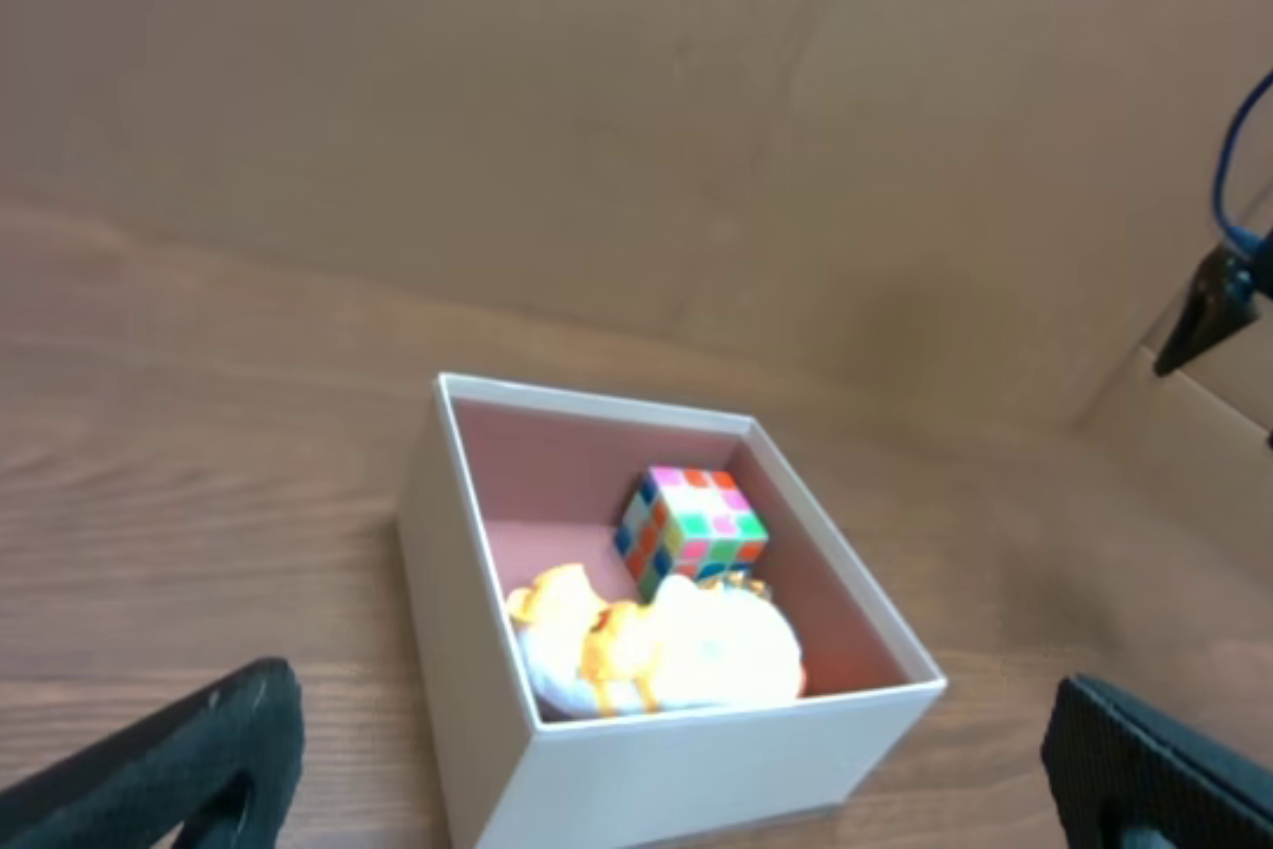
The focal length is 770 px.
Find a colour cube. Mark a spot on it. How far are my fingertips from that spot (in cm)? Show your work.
Where the fingertips would meet: at (668, 698), depth ≈ 9.5 cm
Colour cube: at (691, 531), depth ≈ 40.1 cm
Ahead = object depth − fingertip depth = 40.1 − 9.5 = 30.6 cm
Right of the fingertips ≈ 0.9 cm
Down from the fingertips ≈ 2.1 cm
Straight-line distance = √(ahead² + right² + down²) = √(30.6² + 0.9² + 2.1²) = 30.7 cm
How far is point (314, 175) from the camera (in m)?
0.533
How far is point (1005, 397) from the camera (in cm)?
96.3
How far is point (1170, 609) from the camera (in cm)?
70.5
